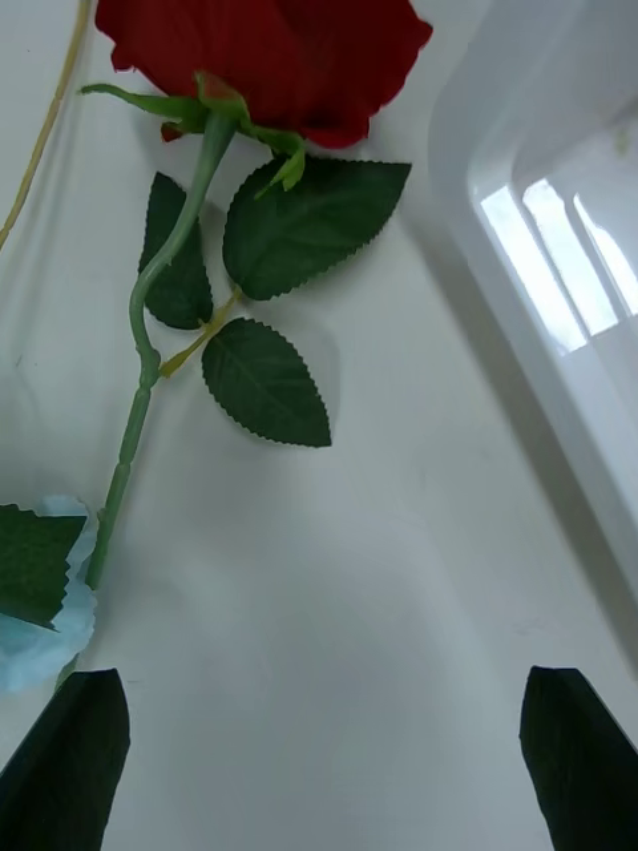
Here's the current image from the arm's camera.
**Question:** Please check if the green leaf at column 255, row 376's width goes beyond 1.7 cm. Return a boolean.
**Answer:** True

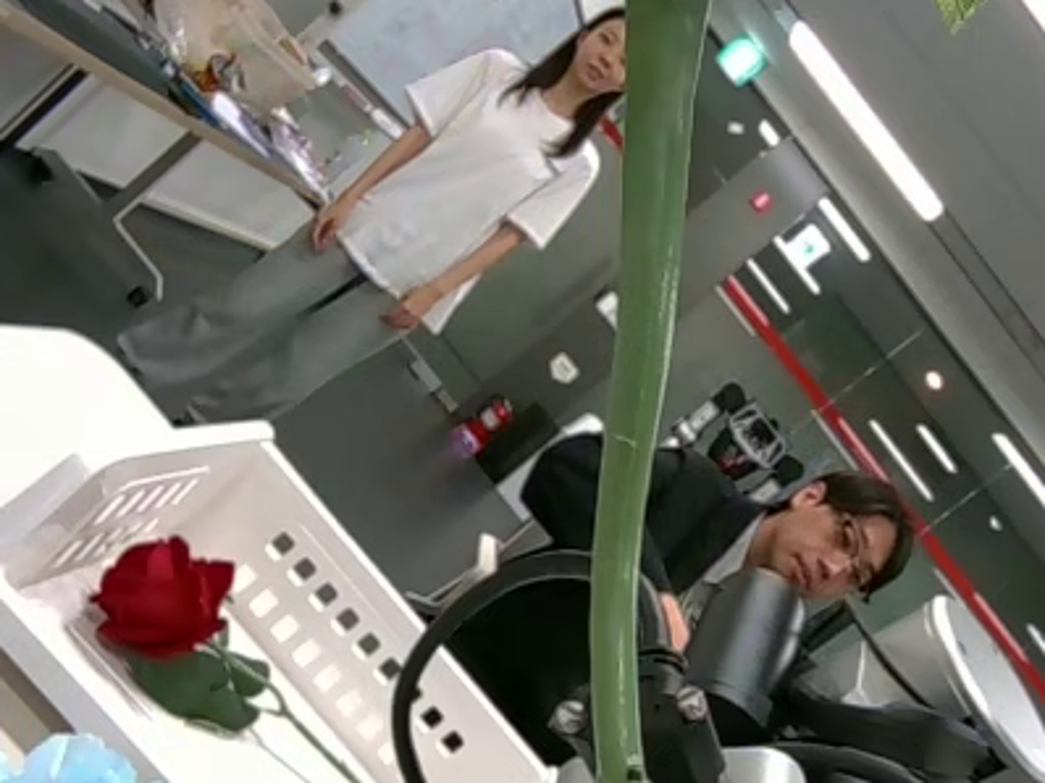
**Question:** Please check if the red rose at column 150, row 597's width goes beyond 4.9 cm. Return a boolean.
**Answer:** True

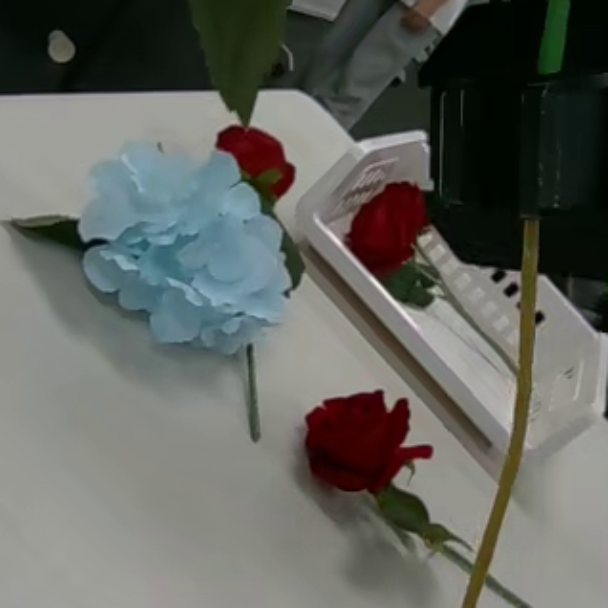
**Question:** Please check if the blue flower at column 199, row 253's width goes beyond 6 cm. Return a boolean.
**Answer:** True

